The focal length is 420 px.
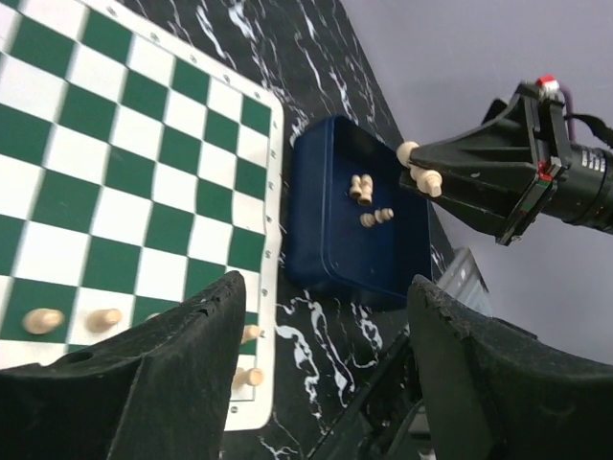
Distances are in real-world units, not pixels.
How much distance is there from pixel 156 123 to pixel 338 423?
0.33 metres

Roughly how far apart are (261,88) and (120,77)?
15.5cm

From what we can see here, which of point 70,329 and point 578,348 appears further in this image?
point 578,348

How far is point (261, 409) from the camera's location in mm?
354

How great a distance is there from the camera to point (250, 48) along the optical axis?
1.508 ft

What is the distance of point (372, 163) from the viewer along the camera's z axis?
1.752 ft

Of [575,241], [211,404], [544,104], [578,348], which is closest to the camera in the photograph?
[211,404]

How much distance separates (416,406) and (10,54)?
0.51 meters

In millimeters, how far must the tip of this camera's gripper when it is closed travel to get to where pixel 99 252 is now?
211

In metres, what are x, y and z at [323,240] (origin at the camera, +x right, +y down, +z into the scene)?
(0.016, 0.009, 0.385)

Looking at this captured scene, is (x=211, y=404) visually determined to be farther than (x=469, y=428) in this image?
Yes

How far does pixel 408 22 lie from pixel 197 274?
0.50 m

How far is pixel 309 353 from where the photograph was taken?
16.07 inches

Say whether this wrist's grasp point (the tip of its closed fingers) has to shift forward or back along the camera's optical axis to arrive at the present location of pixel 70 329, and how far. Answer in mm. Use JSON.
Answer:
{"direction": "forward", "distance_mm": 124}

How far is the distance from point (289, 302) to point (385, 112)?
1.213 feet

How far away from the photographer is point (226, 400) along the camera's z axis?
12.4 centimetres

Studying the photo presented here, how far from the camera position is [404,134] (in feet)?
2.19

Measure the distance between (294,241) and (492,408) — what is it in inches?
13.74

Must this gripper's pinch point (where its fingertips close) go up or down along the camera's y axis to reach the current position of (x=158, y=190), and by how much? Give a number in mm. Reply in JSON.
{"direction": "up", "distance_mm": 51}

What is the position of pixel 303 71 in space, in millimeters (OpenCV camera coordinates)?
(-3, -196, 515)

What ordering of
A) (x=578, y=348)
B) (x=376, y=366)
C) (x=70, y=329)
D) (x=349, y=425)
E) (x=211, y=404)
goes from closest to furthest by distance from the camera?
(x=211, y=404)
(x=70, y=329)
(x=349, y=425)
(x=376, y=366)
(x=578, y=348)

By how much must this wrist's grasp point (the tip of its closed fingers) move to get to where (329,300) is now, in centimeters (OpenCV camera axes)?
(1.8, 5.7, 29.7)

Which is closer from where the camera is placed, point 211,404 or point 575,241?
point 211,404

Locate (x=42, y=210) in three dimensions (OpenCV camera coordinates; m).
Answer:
(-0.172, -0.013, 0.279)

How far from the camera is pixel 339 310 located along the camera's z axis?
454 mm

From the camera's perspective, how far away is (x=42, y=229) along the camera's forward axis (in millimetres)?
276

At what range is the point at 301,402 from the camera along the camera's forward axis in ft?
1.26
